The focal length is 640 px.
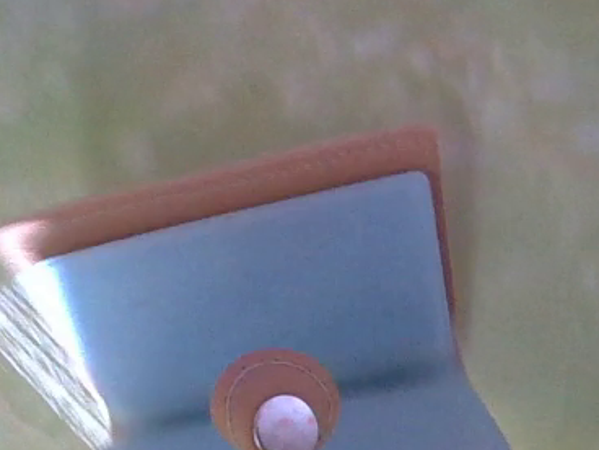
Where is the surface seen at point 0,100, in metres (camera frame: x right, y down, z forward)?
(-0.095, -0.040, 0.200)

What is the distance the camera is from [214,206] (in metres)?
0.189

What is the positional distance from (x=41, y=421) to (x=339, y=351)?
0.094 meters

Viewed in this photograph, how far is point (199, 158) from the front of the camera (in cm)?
19.2

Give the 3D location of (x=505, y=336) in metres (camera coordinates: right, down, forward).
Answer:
(0.057, 0.031, 0.178)

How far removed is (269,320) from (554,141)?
9.5cm

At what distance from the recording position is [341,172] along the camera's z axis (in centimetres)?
18.7

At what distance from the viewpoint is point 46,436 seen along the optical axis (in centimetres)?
18.5

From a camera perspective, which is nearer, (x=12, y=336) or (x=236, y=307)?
(x=236, y=307)

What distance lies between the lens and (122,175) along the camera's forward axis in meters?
0.193

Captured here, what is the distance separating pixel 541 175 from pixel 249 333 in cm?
9.3

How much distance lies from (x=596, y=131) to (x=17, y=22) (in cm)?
18.0

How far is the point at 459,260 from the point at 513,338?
2.6 cm

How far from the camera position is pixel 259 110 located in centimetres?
19.2

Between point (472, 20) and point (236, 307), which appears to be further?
point (472, 20)

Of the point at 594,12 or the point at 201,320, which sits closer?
the point at 201,320

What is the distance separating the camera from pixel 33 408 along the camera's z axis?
0.186 m

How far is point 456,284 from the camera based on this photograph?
0.592ft

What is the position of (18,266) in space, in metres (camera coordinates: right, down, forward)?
(-0.087, 0.013, 0.192)

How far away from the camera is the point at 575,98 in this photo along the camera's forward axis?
0.185 m

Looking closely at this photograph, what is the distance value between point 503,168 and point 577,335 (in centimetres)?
5.0
